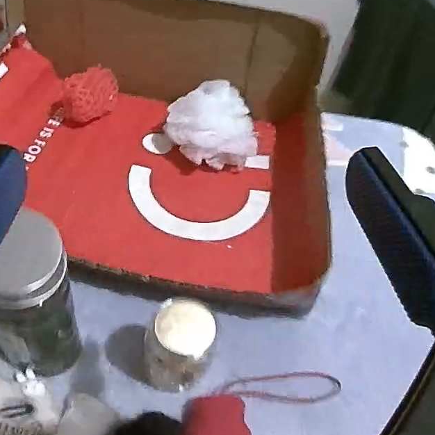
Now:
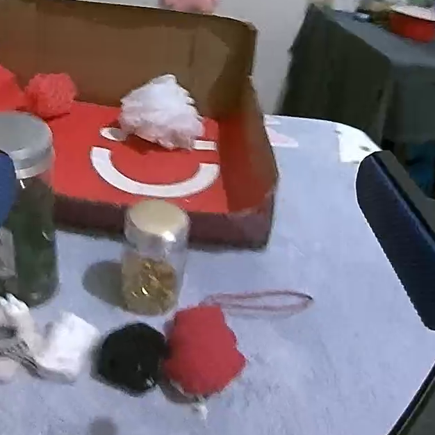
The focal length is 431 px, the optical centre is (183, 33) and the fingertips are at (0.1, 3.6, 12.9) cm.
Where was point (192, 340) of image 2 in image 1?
out of view
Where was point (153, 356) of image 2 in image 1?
out of view
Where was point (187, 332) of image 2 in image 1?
[202, 428]
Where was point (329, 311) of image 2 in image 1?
[354, 398]
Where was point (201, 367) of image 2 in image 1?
out of view
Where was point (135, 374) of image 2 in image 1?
out of view
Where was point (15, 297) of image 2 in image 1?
[34, 373]
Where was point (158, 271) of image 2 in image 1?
[182, 362]
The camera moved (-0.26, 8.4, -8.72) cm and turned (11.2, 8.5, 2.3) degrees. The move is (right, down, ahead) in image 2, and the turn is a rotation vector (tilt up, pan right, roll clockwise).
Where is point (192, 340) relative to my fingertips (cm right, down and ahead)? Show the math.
In image 1: out of view, so can't triangulate
Depth by eye ≈ 20.2 cm
Right of the camera ≈ 0.5 cm
Down from the camera ≈ 17.7 cm
Offset = (right, down, depth) - fingertips = (0.5, 17.7, 20.2) - (0.1, 3.6, 12.9) = (0.4, 14.1, 7.3) cm
Between the fingers? no
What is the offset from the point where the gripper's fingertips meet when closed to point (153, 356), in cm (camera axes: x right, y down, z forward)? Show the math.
In image 1: out of view, so can't triangulate
Depth by eye ≈ 19.0 cm
Right of the camera ≈ -1.7 cm
Down from the camera ≈ 18.0 cm
Offset = (right, down, depth) - fingertips = (-1.7, 18.0, 19.0) - (0.1, 3.6, 12.9) = (-1.8, 14.4, 6.1) cm
Between the fingers? no
